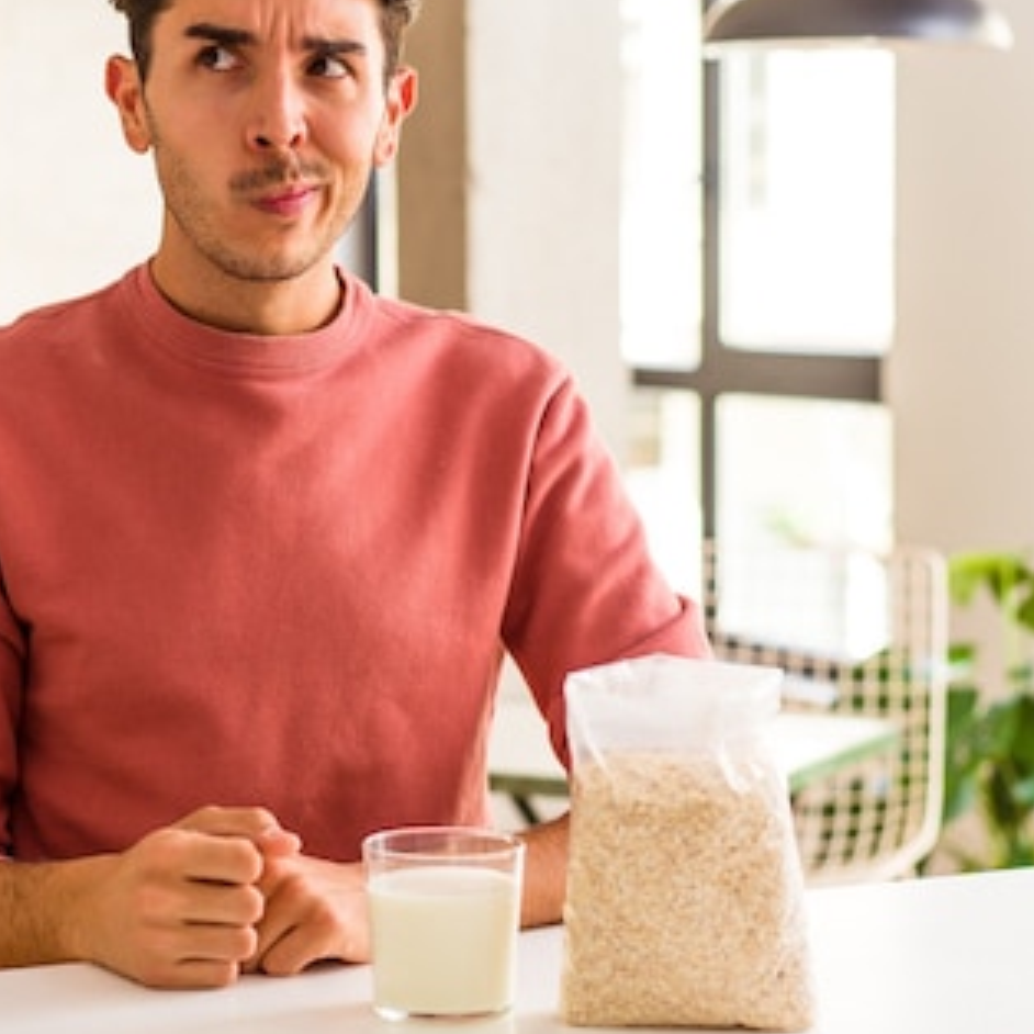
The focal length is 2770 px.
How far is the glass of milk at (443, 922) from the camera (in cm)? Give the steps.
Endpoints: (443, 827), (443, 1018)
Physical span ≈ 9.7 cm
Apparent span = 1018 - 827 = 191 px
Distance from the camera = focal length × physical span / apparent span = 2770 × 9.7 / 191 = 140.7 cm
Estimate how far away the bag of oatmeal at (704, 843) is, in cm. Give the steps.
Endpoints: (688, 659), (688, 1027)
Physical span ≈ 18.4 cm
Apparent span = 1027 - 659 = 368 px
Distance from the camera = focal length × physical span / apparent span = 2770 × 18.4 / 368 = 138.5 cm
